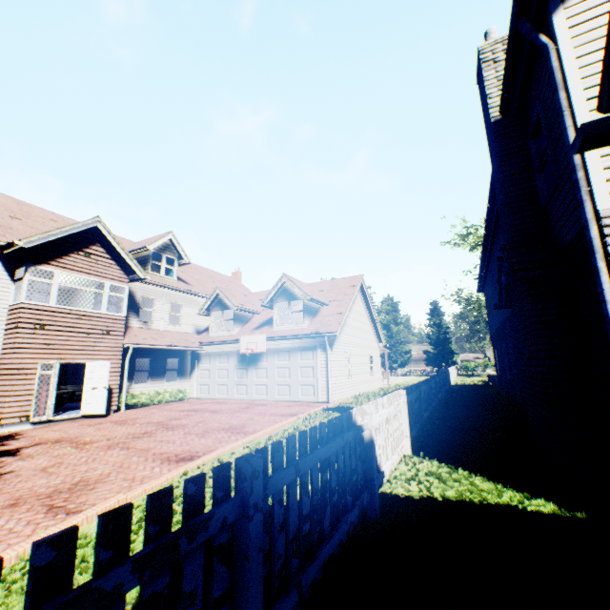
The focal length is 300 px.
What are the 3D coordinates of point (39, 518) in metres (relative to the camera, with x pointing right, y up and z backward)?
(-4.24, -3.40, -4.87)

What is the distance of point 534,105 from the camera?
5.60 metres

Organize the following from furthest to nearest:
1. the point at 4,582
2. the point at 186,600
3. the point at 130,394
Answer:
the point at 130,394, the point at 4,582, the point at 186,600

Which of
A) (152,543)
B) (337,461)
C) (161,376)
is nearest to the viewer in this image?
(152,543)

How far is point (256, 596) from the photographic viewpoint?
5.76ft

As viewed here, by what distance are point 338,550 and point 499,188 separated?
7048 mm

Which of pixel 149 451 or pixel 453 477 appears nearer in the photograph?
pixel 453 477

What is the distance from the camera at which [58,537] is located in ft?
3.44

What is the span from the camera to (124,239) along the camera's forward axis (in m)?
22.2

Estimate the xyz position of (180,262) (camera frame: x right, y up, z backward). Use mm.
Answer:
(-8462, 2886, -20750)

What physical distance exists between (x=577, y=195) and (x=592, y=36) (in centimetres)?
219

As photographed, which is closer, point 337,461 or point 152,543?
point 152,543

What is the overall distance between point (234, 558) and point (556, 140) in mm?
6653

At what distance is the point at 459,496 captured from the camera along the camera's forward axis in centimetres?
435

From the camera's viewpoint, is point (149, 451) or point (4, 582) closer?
point (4, 582)

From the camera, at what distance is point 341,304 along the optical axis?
59.1ft

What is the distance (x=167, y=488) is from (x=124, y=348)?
57.4 ft

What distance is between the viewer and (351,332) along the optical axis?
19.0 m

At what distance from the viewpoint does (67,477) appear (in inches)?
255

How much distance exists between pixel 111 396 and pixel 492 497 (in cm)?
1559

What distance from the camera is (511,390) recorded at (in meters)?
13.8

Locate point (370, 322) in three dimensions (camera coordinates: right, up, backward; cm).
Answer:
(497, -134, -2323)

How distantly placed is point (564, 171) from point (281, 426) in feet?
31.3
